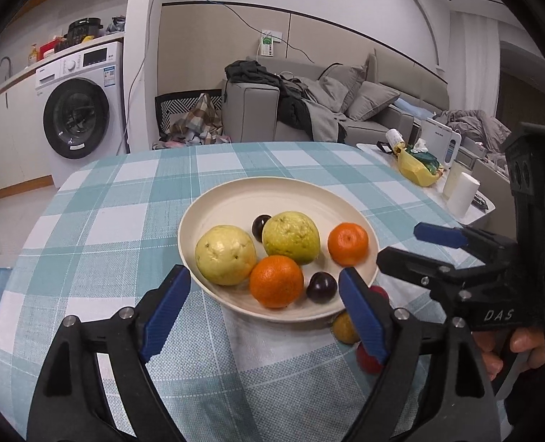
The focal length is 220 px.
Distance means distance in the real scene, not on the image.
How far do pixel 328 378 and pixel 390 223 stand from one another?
0.265 meters

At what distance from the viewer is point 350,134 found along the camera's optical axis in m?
1.387

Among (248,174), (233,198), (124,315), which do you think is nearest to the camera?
(124,315)

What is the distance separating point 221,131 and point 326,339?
1.711m

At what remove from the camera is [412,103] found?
2.089 m

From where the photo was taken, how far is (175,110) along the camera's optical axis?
155.6cm

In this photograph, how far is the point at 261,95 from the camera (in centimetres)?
111.1

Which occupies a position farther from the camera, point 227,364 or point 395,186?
point 395,186

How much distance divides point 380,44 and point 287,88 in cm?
166.6

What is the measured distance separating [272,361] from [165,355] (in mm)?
90

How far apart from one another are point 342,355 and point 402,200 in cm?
35.0

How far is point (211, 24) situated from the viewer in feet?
3.887

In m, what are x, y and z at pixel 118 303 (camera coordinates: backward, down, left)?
(-0.170, 0.085, 0.152)

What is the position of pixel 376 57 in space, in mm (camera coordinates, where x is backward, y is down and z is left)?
(-1651, -1700, -1126)

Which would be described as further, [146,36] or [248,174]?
[146,36]

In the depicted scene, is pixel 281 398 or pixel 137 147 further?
pixel 137 147

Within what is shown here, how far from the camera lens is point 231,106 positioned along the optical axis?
131.2 cm

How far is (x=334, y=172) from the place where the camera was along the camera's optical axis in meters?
0.450

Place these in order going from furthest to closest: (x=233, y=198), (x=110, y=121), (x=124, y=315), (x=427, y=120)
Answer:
(x=110, y=121), (x=427, y=120), (x=233, y=198), (x=124, y=315)

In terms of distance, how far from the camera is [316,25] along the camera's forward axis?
4.660ft

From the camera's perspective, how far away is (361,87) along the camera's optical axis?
4.921ft

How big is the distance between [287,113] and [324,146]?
0.785m

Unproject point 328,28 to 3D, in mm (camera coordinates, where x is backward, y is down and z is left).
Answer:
(-1454, -1833, -571)
